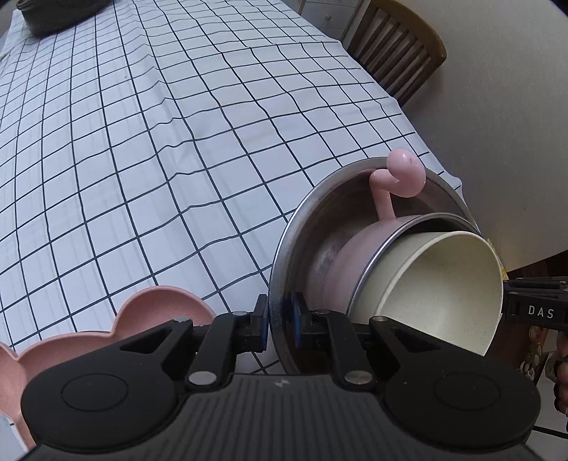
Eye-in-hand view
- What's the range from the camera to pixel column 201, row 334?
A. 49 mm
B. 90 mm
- B
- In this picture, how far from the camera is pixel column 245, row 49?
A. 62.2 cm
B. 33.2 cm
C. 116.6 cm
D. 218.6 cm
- B
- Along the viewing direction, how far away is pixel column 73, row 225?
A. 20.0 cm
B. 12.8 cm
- A
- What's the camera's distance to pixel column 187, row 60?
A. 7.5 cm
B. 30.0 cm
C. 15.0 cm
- B
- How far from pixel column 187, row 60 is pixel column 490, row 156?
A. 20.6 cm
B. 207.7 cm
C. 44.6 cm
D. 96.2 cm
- D
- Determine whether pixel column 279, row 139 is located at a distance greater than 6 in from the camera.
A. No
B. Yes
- B
